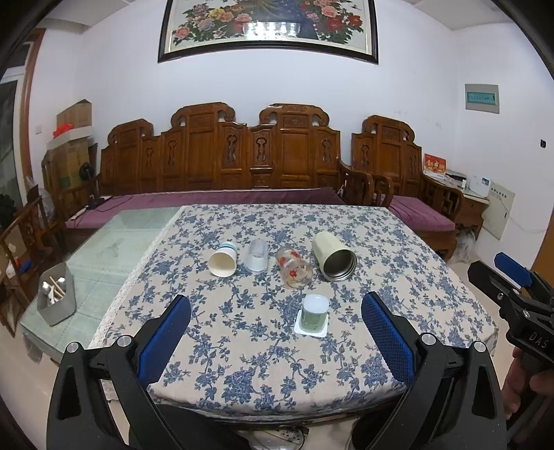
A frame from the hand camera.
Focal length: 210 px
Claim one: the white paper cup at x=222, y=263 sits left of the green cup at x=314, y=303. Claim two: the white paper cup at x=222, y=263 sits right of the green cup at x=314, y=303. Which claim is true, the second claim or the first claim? The first claim
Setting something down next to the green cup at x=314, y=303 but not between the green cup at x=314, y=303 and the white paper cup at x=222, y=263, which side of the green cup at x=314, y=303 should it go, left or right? Right
